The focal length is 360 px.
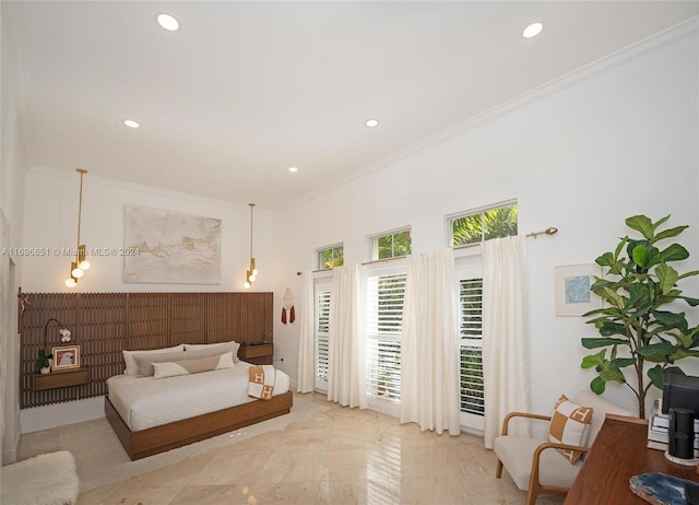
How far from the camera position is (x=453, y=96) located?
135 inches

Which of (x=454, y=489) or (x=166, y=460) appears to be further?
(x=166, y=460)

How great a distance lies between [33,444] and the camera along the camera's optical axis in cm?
408

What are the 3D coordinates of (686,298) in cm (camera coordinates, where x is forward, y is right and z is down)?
(230, 215, 30)

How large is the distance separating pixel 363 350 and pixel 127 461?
2.91 metres

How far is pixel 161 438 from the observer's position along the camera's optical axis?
12.3ft

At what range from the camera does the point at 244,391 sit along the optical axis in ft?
14.9

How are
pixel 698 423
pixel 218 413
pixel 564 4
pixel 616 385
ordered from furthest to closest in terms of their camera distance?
pixel 218 413
pixel 616 385
pixel 564 4
pixel 698 423

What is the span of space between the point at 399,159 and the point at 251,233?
3543 millimetres

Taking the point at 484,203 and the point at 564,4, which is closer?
the point at 564,4

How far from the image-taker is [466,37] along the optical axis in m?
2.64

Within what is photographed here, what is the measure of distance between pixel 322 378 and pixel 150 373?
8.29ft

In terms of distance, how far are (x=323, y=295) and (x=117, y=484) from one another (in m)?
3.56

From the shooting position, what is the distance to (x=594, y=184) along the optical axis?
3.06 meters

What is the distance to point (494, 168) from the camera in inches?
149

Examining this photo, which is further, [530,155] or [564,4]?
[530,155]

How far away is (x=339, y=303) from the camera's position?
5.45m

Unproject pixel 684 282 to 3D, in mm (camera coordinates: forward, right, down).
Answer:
(2586, 2403, 216)

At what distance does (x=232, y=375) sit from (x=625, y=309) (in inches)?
168

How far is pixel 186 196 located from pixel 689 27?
6.40m

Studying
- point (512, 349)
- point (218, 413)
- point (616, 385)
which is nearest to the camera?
point (616, 385)

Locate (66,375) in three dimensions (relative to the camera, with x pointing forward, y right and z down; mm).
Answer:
(4555, -3583, 1554)

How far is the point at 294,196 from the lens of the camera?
644cm
